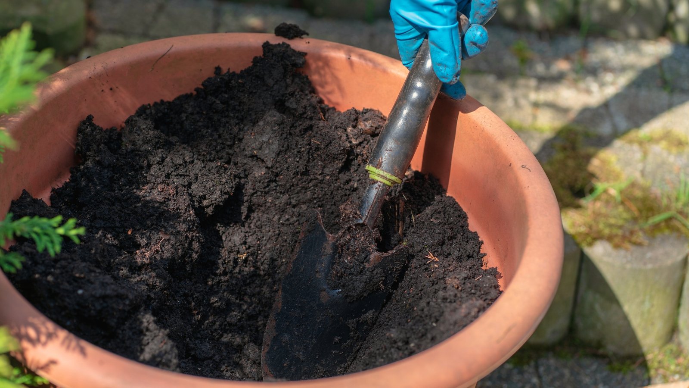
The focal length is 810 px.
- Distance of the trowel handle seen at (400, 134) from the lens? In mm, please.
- 561 mm.
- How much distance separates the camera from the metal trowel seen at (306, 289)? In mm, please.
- 572 mm.
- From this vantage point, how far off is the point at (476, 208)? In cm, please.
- 58.2 cm.
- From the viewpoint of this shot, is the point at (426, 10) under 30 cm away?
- No.
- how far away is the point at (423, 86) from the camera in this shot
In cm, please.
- 55.9 cm.
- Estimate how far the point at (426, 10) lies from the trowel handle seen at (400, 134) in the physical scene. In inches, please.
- 3.5 in.
